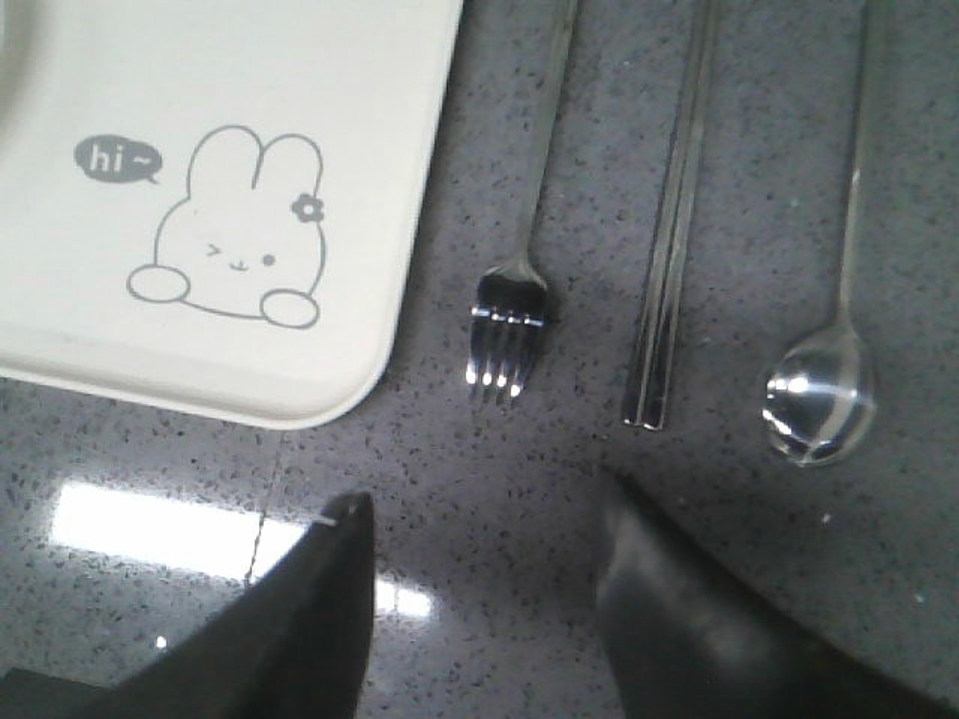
Per the wrist feed, pointing the jaws at the spoon handle at column 863, row 138 needs a move up.
Depth-wise, along the approach, the shiny fork at column 507, row 322 lies in front of the fingers by 143 mm.
To be in line with the spoon handle at column 863, row 138, the fingertips should slide 138 mm right.
Moving straight along its axis, the tool tip reaches the level of the spoon handle at column 863, row 138 after 185 mm.
